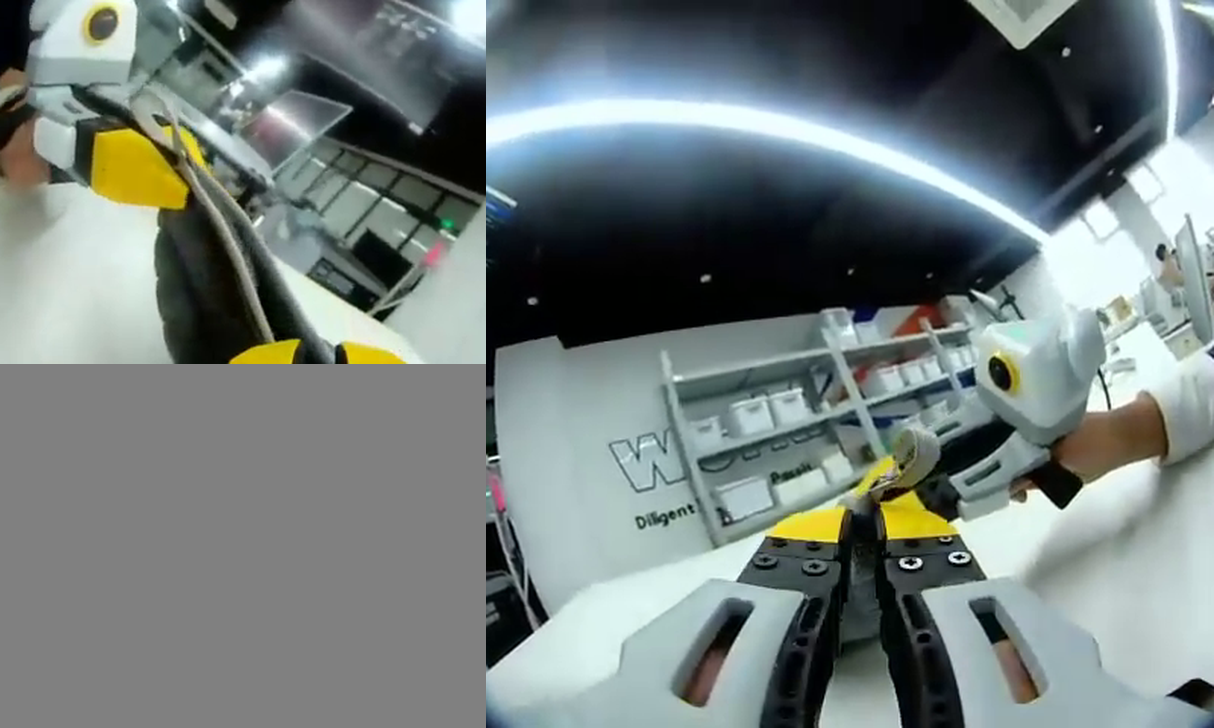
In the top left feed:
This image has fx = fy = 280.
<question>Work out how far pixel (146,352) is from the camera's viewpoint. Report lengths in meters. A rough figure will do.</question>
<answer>0.17 m.</answer>
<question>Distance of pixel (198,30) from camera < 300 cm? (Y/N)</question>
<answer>N.</answer>
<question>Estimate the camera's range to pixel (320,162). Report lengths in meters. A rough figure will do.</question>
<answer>5.75 m.</answer>
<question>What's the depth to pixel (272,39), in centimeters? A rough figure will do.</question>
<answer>79 cm.</answer>
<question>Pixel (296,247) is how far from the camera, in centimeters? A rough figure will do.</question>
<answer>230 cm.</answer>
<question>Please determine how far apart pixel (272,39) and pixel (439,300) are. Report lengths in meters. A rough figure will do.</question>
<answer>2.54 m.</answer>
